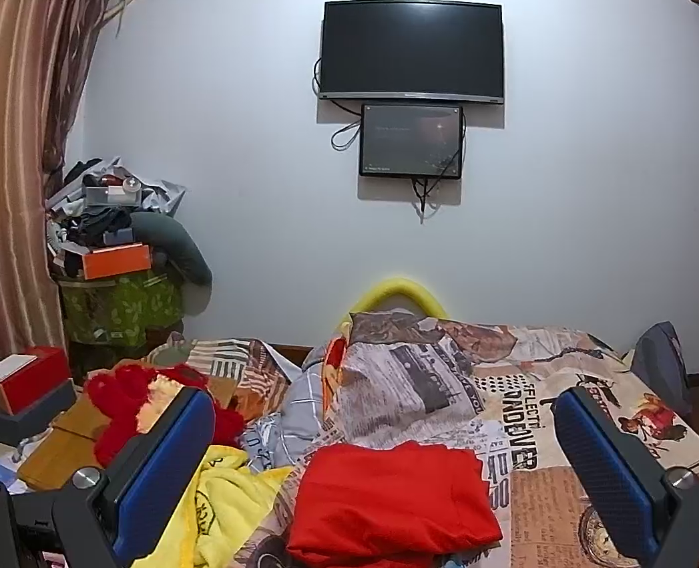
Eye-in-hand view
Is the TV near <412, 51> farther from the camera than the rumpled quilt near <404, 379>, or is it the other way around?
The TV

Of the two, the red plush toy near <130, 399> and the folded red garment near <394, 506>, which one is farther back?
The red plush toy

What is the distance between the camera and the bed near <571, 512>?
0.41 m

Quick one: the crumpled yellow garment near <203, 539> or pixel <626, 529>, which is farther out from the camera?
The crumpled yellow garment near <203, 539>

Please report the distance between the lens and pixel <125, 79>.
1.68 m

